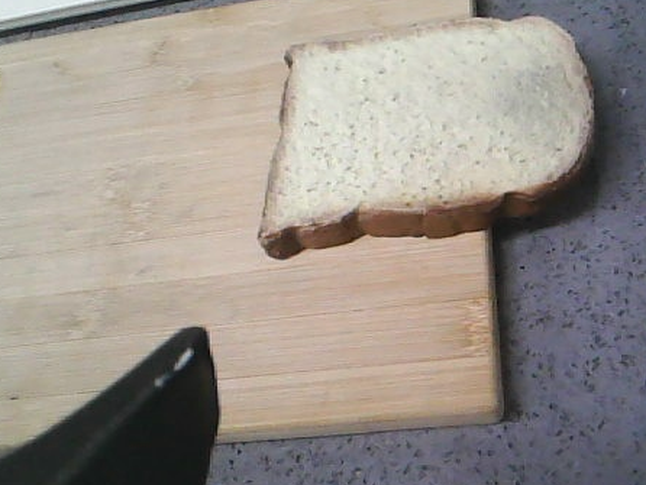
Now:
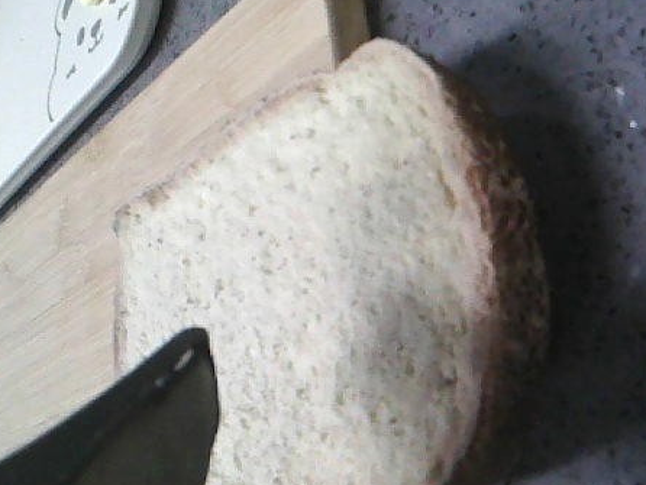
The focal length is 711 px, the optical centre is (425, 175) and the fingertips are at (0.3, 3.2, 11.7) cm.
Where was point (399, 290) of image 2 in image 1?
[535, 113]
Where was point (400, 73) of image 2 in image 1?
[550, 33]
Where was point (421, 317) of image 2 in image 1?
[548, 124]
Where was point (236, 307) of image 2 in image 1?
[411, 107]
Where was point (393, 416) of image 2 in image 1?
[523, 159]
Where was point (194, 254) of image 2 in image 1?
[374, 78]
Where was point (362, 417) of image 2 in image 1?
[504, 157]
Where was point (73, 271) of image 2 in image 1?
[170, 81]
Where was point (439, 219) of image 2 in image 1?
[564, 91]
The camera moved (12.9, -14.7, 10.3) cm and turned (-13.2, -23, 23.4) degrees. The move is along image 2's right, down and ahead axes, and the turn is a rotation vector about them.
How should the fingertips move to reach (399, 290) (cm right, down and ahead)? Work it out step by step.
In image 1: (535, 113)
Lens distortion: small
Without the rotation = (535, 113) rotated by (13.2, 23, -23.4) degrees = (793, -195)
Disparity in y = -195 - 290 = -485 px
Pixels from centre = -195 - 175 = -370 px
Depth = (focal length · move down - pixels from centre · move ahead) / disparity = (711 · (-14.7) - (-370) · 10.3) / (-485) = (-10451.7 - (-3811)) / (-485) = -6640.7 / (-485) = 13.7 cm
Right of the camera = (x - centre x) · depth / focal length = (399 - 425) · 13.7 / 711 = -0.5 cm
Down from the camera = (y - centre y) · depth / focal length = (290 - 175) · 13.7 / 711 = 2.2 cm
From the fingertips = (right, down, depth) - fingertips = (-0.5, 2.2, 13.7) - (0.3, 3.2, 11.7) = (-0.8, -1.0, 2.0) cm
Would the fingertips close on that exact spot? no
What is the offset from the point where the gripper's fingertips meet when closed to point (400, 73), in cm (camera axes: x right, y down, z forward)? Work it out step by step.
In image 1: (550, 33)
Lens distortion: small
Without the rotation = (550, 33) rotated by (13.2, 23, -23.4) degrees = (777, -302)
Disparity in x = 777 - 400 = 377 px
Pixels from centre = 777 - 425 = 352 px
Depth = (focal length · move right - pixels from centre · move ahead) / disparity = (711 · 12.9 - 352 · 10.3) / 377 = (9171.9 - 3625.6) / 377 = 5546.3 / 377 = 14.7 cm
Right of the camera = (x - centre x) · depth / focal length = (400 - 425) · 14.7 / 711 = -0.5 cm
Down from the camera = (y - centre y) · depth / focal length = (73 - 175) · 14.7 / 711 = -2.1 cm
From the fingertips = (right, down, depth) - fingertips = (-0.5, -2.1, 14.7) - (0.3, 3.2, 11.7) = (-0.8, -5.3, 3.0) cm
Would the fingertips close on that exact spot? no
